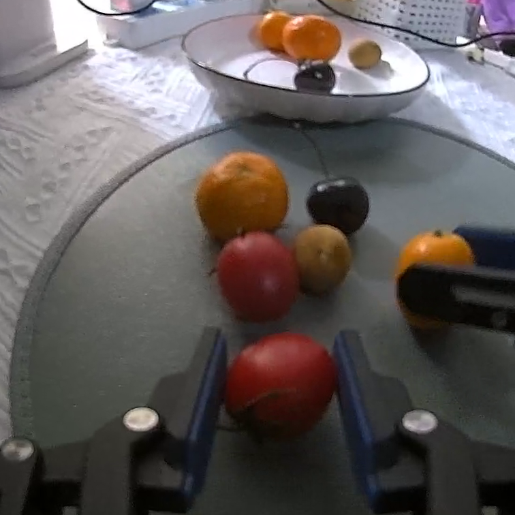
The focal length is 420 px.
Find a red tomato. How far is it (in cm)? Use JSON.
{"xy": [281, 381], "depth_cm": 10.2}
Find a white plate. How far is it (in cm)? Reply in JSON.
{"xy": [224, 52], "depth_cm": 30.0}
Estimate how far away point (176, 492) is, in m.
0.065
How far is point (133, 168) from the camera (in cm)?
20.5
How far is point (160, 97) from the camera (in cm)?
26.6
